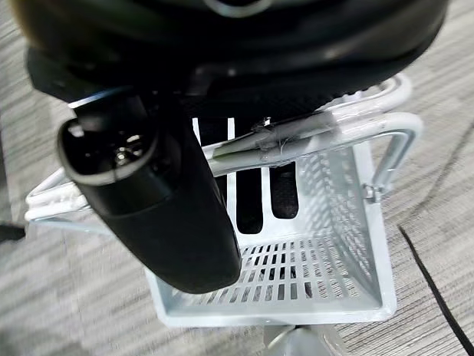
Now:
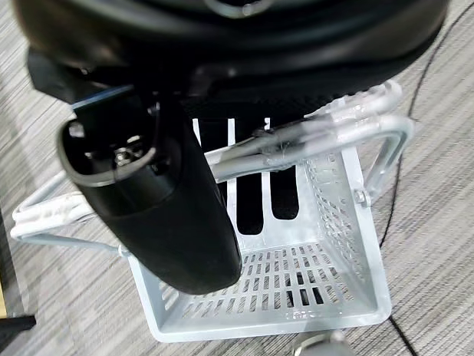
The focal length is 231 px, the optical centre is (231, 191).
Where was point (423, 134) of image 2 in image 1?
out of view
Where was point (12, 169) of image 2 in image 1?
[17, 64]
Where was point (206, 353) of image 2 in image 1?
hidden
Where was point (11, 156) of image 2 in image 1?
[17, 48]
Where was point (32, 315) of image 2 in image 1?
[22, 228]
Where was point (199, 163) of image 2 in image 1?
on the gripper
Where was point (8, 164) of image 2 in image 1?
[12, 56]
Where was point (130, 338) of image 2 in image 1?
[135, 272]
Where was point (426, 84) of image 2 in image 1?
out of view
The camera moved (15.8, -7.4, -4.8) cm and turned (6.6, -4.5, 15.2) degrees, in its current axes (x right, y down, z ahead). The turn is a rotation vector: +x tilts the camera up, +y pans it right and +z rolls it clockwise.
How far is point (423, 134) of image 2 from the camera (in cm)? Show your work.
Match in image 1: out of view, so can't triangulate
Estimated depth ≈ 59.1 cm
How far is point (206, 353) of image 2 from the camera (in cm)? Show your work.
Match in image 1: hidden, so can't triangulate
Estimated depth ≈ 59.7 cm
